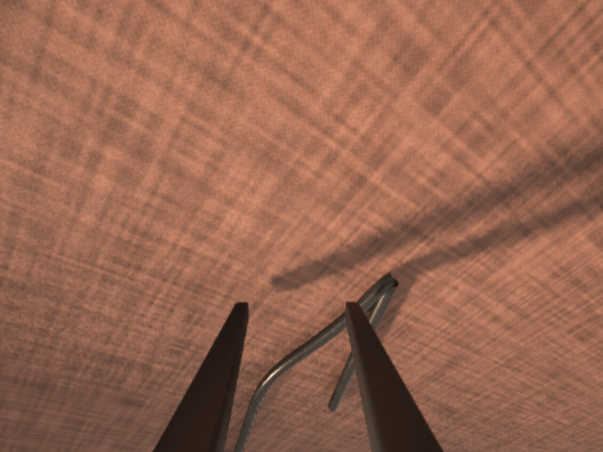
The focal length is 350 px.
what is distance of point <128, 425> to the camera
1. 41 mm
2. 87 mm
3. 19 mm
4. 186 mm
4. 186 mm
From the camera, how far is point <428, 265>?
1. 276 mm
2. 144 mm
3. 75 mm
2. 144 mm
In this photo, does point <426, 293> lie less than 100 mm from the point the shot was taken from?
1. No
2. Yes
1. No
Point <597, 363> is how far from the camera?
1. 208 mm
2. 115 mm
1. 208 mm
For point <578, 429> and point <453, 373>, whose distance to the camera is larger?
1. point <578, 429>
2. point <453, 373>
1. point <578, 429>
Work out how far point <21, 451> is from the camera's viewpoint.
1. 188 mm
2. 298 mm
1. 188 mm
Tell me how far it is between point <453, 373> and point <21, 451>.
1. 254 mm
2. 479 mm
1. 254 mm
